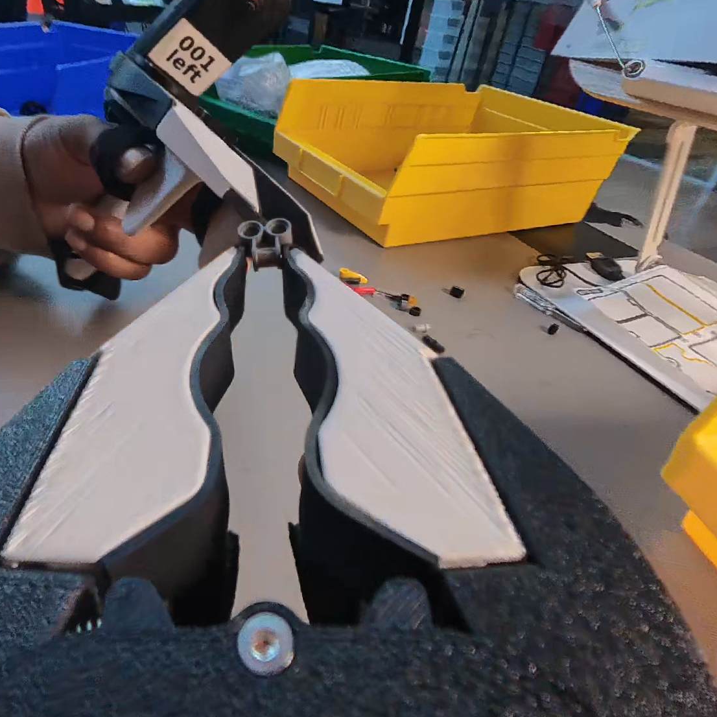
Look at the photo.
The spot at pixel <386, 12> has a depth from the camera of 431 centimetres.
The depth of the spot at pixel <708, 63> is 34 centimetres.
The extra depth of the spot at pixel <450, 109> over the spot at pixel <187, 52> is 38 centimetres.
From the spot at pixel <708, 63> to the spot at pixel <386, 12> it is 486 centimetres.
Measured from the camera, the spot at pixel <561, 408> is 33 centimetres away.
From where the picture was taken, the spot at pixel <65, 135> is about 23 centimetres away.
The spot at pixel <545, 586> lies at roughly 7 centimetres from the camera.
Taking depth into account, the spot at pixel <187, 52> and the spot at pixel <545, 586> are 30 centimetres apart.
